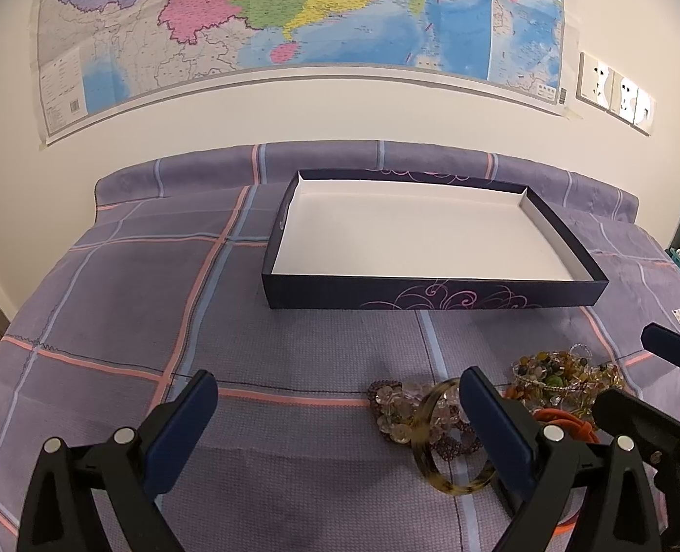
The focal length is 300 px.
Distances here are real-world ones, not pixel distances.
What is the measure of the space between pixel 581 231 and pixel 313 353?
384 millimetres

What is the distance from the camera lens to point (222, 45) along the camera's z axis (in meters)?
0.289

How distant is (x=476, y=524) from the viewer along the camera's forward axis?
98 mm

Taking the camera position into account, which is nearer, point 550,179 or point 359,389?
point 359,389

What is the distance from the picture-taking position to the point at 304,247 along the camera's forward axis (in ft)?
0.861

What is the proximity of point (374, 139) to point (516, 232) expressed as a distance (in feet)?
0.742

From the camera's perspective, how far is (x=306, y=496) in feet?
0.375

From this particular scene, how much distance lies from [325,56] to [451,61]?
0.168 m

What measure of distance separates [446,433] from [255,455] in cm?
10.0

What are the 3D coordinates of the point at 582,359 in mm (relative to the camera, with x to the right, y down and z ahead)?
(172, 57, 154)

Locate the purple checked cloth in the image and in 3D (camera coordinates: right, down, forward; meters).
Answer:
(117, 313), at (-0.184, 0.029, 0.196)

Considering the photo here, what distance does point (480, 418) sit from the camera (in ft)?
0.277

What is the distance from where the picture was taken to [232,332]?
191 millimetres

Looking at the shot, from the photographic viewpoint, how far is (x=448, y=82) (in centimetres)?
32.9

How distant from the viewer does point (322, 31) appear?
0.944ft

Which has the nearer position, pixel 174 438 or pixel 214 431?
pixel 174 438

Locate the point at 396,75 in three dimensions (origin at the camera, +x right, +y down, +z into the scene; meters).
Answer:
(0.075, -0.267, 0.327)

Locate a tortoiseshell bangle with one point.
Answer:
(453, 452)

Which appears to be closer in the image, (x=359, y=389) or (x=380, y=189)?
(x=359, y=389)
